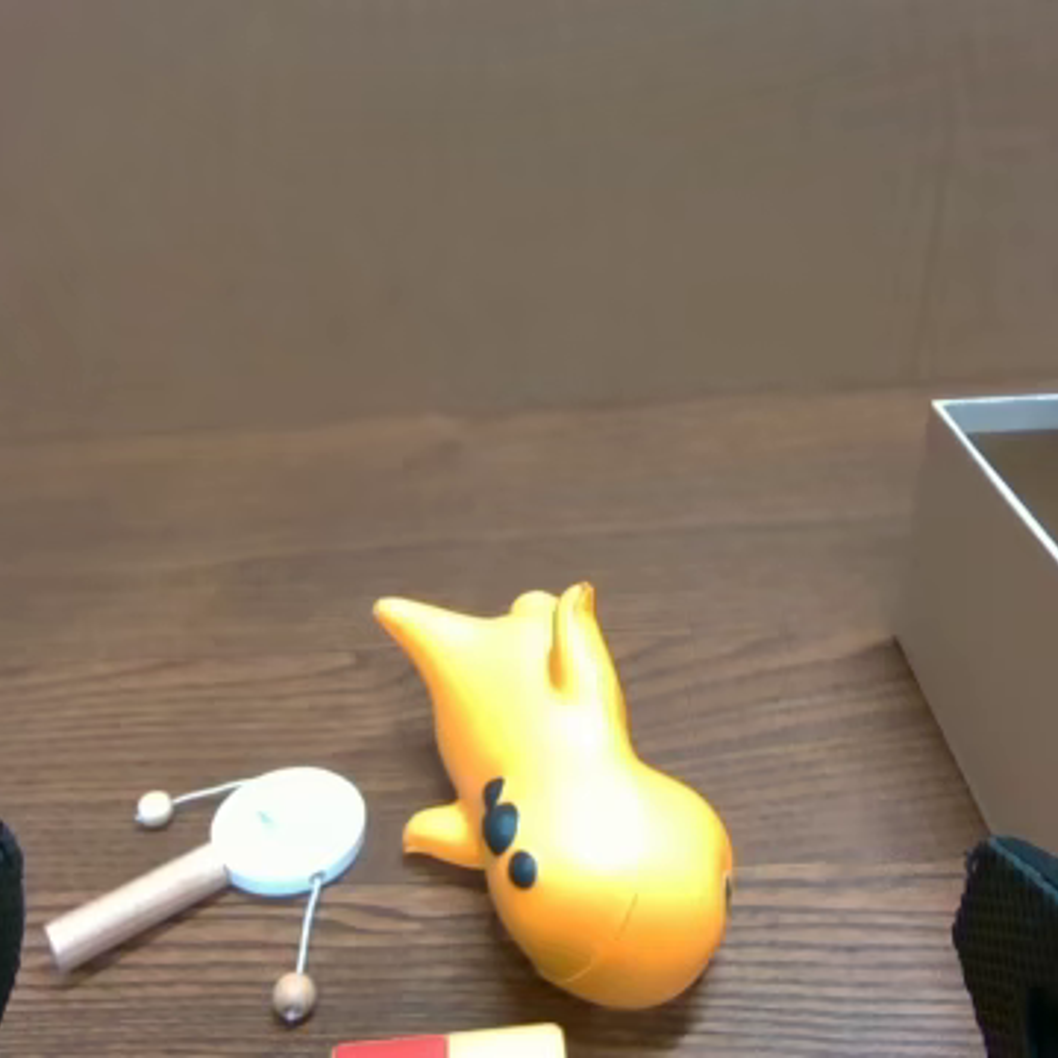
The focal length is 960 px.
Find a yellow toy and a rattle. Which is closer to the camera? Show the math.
Yellow toy: at (592, 836), depth ≈ 23.6 cm
Rattle: at (292, 818), depth ≈ 31.2 cm
Depths: 23.6 < 31.2
Closer: yellow toy
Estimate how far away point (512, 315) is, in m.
0.580
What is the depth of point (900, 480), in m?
0.496
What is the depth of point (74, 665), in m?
0.416
